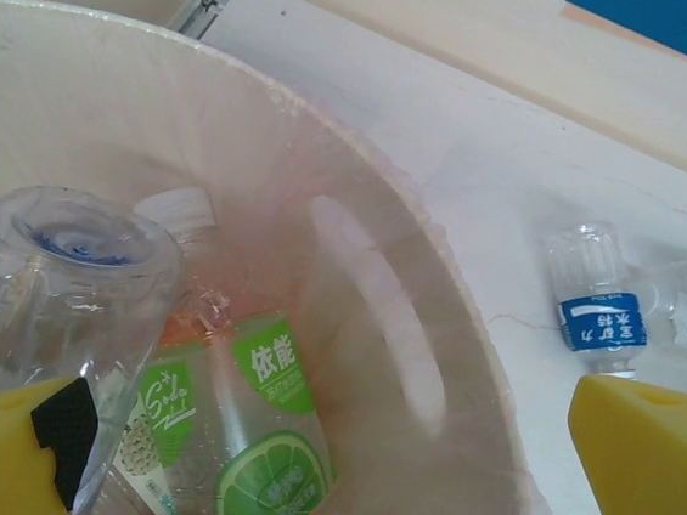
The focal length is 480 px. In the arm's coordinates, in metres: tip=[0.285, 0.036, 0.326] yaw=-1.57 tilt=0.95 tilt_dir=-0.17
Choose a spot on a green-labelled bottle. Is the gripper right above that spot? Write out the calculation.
Green-labelled bottle: at (269, 417)
Where the gripper would land: (272, 434)
Error right in the image ≈ -0.001 m
Error up in the image ≈ 0.006 m
Image right, in the arm's axes = (cos(yaw), sin(yaw)) = (cos(-1.57), sin(-1.57)) = (0.001, -1.000)
Image up, in the arm's axes = (-sin(yaw), cos(yaw)) = (1.000, 0.001)
Move = error right * image right + error up * image up = -0.001 * (0.001, -1.000) + 0.006 * (1.000, 0.001) = (0.006, 0.001) m
Target = tip + move = (0.285, 0.036) + (0.006, 0.001) = (0.291, 0.037) m
Length of the move = sqrt(0.006^2 + 0.001^2) = 0.006 m
Lined up (within 0.02 m)? 0.006 < 0.02, so yes
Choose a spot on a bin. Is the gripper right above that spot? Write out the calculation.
Bin: at (348, 151)
Where the gripper would land: (272, 434)
Error right in the image ≈ 0.012 m
Error up in the image ≈ 0.078 m
Image right, in the arm's axes = (cos(yaw), sin(yaw)) = (cos(-1.57), sin(-1.57)) = (0.001, -1.000)
Image up, in the arm's axes = (-sin(yaw), cos(yaw)) = (1.000, 0.001)
Move = error right * image right + error up * image up = 0.012 * (0.001, -1.000) + 0.078 * (1.000, 0.001) = (0.078, -0.012) m
Target = tip + move = (0.285, 0.036) + (0.078, -0.012) = (0.363, 0.024) m
Length of the move = sqrt(0.078^2 + (-0.012)^2) = 0.079 m
Lined up (within 0.02 m)? 0.079 >= 0.02, so no
